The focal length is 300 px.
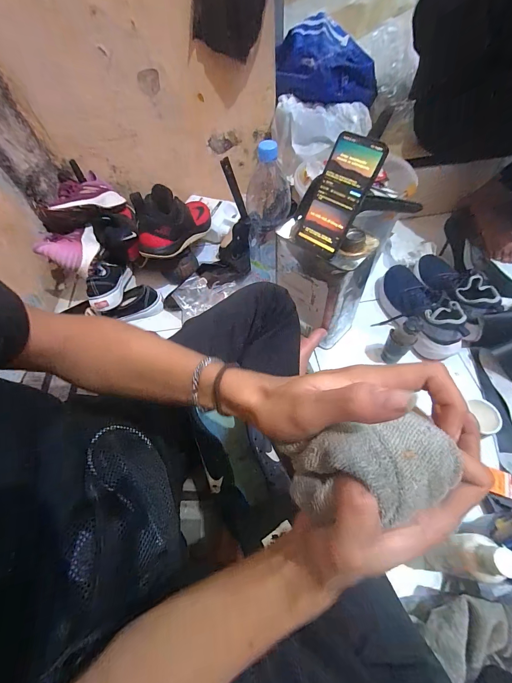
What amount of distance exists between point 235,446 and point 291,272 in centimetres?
33.6

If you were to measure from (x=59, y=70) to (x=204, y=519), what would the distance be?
93.2cm

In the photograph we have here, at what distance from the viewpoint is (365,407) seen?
0.485ft

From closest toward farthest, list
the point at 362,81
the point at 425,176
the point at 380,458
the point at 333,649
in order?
the point at 380,458 → the point at 333,649 → the point at 362,81 → the point at 425,176

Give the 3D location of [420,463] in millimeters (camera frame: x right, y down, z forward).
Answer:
(89, 66, 159)

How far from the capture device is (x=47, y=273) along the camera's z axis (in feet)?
2.508

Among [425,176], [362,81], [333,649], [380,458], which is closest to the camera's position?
[380,458]

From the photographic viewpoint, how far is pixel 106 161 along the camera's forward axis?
0.799 metres

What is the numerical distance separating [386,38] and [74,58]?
83.0 centimetres

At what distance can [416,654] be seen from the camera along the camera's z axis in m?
0.295

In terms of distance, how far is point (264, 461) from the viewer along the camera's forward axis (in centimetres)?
37.2

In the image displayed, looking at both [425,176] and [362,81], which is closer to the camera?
[362,81]

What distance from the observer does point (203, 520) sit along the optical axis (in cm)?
44.6

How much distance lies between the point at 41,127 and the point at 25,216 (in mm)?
212

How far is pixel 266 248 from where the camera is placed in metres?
0.722

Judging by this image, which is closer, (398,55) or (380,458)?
(380,458)

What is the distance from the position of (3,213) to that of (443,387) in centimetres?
88.6

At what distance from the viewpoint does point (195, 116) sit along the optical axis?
774 mm

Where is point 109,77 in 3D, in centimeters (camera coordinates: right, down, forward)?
(-32.7, -58.5, 67.0)

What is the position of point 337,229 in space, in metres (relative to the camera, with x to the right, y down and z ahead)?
(0.128, -0.176, 0.474)

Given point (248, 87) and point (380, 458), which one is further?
point (248, 87)

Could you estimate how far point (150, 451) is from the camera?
14.79 inches

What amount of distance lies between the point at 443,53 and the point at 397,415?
0.977 meters
